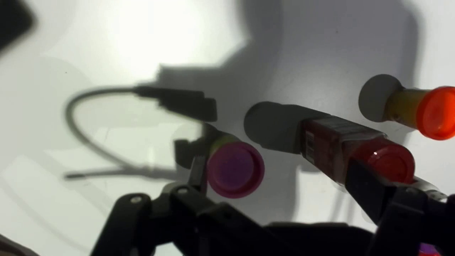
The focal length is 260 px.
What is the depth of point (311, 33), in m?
0.261
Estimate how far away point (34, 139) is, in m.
0.245
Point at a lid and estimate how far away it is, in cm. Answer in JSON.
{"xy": [236, 168], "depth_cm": 22.8}
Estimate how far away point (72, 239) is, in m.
0.275
